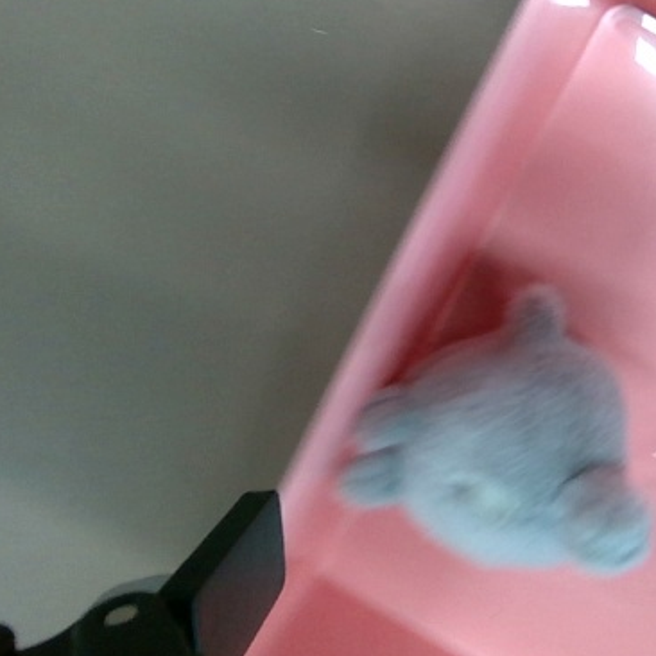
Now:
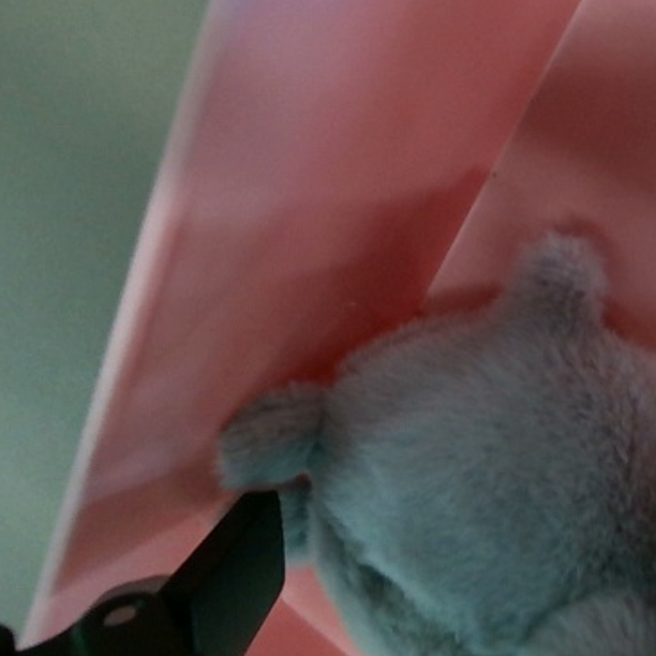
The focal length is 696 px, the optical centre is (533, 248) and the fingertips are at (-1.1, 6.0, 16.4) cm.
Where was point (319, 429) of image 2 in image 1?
[411, 411]
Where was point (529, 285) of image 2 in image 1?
[525, 315]
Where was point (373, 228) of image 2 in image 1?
[426, 292]
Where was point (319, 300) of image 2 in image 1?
[399, 337]
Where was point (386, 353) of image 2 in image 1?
[438, 364]
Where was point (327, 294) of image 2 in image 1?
[402, 335]
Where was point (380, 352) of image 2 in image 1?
[434, 364]
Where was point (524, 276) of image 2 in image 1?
[520, 310]
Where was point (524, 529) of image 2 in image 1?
[544, 444]
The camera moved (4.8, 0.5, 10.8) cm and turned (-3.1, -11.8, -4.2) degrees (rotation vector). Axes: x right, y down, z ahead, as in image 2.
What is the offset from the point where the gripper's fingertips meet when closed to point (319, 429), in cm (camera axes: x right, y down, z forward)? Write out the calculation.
In image 1: (411, 411)
Lens distortion: small
Corrected for the turn = (411, 411) rotated by (3.1, 11.8, 4.2) degrees = (546, 365)
Shift in x = 546 - 319 = 227 px
Pixels from centre = 546 - 533 = 13 px
Depth = (focal length * move right - pixels from centre * move ahead) / shift = (696 * 4.8 - 13 * 10.8) / 227 = (3340.8 - 140.4) / 227 = 3200.4 / 227 = 14.1 cm
Right of the camera = (x - centre x) * depth / focal length = (319 - 533) * 14.1 / 696 = -4.3 cm
Down from the camera = (y - centre y) * depth / focal length = (429 - 248) * 14.1 / 696 = 3.7 cm
Offset = (right, down, depth) - fingertips = (-4.3, 3.7, 14.1) - (-1.1, 6.0, 16.4) = (-3.2, -2.3, -2.3) cm
If I closed now, would that point be between the fingertips? no
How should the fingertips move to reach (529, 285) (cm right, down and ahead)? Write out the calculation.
In image 1: (525, 315)
Lens distortion: small
Corrected for the turn = (525, 315) rotated by (3.1, 11.8, 4.2) degrees = (666, 282)
Shift in x = 666 - 529 = 137 px
Pixels from centre = 666 - 533 = 133 px
Depth = (focal length * move right - pixels from centre * move ahead) / shift = (696 * 4.8 - 133 * 10.8) / 137 = (3340.8 - 1436.4) / 137 = 1904.4 / 137 = 13.9 cm
Right of the camera = (x - centre x) * depth / focal length = (529 - 533) * 13.9 / 696 = -0.1 cm
Down from the camera = (y - centre y) * depth / focal length = (285 - 248) * 13.9 / 696 = 0.7 cm
Offset = (right, down, depth) - fingertips = (-0.1, 0.7, 13.9) - (-1.1, 6.0, 16.4) = (1.0, -5.3, -2.5) cm
If I closed now, would that point be between the fingertips? no
